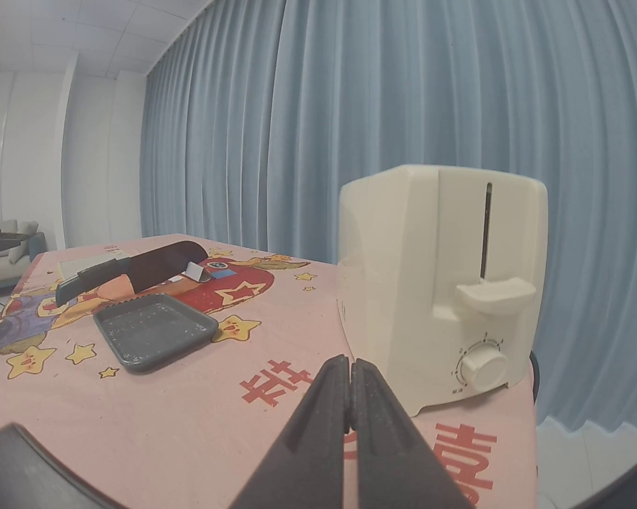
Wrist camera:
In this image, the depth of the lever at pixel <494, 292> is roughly 111 mm.
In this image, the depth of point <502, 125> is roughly 610 mm.
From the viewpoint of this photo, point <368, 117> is 903 mm away.
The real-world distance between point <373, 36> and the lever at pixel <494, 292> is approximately 1181 mm.
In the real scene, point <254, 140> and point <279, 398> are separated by 1455 mm, point to point.
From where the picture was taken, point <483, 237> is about 127 mm away.
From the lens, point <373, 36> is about 790 mm away.
